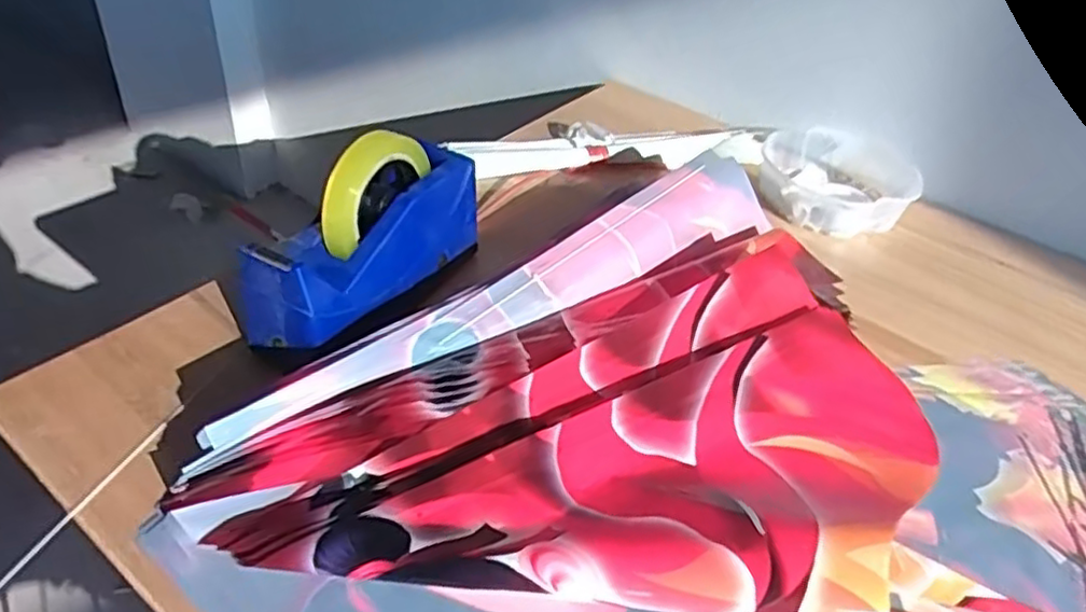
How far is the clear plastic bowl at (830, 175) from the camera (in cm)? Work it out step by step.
Edges: (760, 153), (922, 193)
Physical size ≈ 17.8 cm
Apparent size = √((922 − 760)² + (193 − 153)²) = 167 px
Focal length ≈ 720 px
Depth = focal length × physical size ÷ apparent size = 720 × 17.8 ÷ 167 = 76.7 cm
